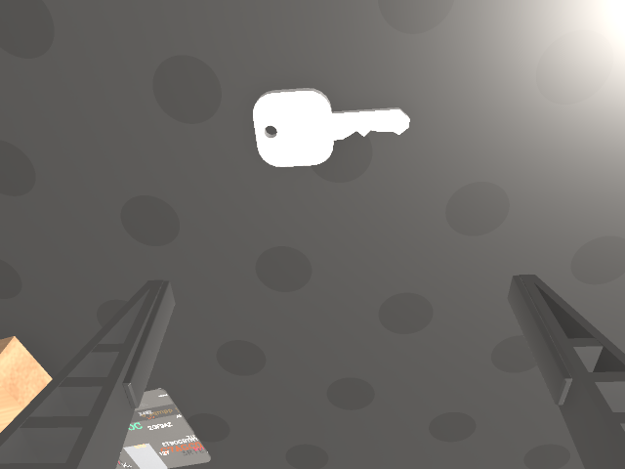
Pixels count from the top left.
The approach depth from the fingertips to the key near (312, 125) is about 7 centimeters.
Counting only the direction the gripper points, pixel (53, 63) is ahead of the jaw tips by 7 centimeters.
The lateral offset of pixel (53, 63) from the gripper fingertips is 8 centimeters to the left.
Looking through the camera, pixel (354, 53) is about 14 centimeters away.
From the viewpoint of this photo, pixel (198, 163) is 17 centimeters away.
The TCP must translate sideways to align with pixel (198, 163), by 4 centimeters to the left.
